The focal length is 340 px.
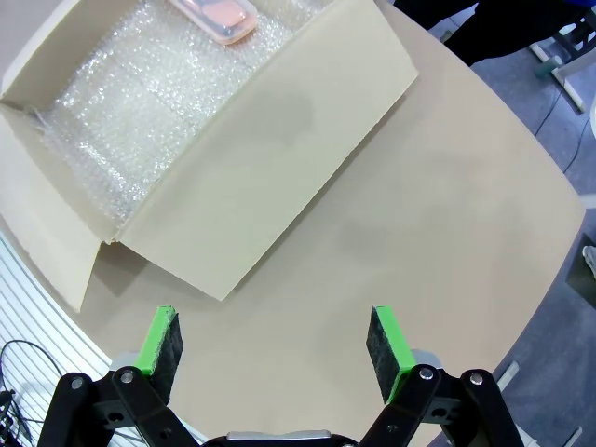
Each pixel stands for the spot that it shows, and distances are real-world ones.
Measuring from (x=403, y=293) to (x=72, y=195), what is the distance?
37.0 cm

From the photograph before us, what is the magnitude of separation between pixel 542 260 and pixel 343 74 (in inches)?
14.48

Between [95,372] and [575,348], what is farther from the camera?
[575,348]

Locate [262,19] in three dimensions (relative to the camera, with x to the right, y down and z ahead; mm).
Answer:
(-43, -252, 346)

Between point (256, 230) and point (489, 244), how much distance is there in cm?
29.0

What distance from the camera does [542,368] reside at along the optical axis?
4.237 ft

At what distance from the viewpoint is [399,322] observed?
0.375m

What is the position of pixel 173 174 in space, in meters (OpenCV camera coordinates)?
(-0.104, -0.046, 0.266)

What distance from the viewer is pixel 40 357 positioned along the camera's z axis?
353 mm

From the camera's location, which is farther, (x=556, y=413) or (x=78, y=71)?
(x=556, y=413)

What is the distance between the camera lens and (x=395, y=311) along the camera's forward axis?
37.5cm

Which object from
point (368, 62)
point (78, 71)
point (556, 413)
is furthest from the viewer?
point (556, 413)

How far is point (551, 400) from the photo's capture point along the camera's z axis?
4.250ft

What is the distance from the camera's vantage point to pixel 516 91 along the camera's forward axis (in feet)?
4.274

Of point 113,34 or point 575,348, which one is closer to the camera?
point 113,34

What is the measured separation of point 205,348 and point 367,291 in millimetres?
199

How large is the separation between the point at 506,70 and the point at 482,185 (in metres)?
1.415

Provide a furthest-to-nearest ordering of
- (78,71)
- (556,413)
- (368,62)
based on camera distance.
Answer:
(556,413), (78,71), (368,62)

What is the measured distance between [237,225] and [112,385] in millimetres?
236

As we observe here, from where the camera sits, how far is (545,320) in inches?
50.93

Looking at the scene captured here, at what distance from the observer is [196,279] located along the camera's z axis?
31.6 cm

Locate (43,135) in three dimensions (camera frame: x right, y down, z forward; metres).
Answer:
(-0.300, -0.111, 0.303)

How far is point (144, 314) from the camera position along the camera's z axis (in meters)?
0.362
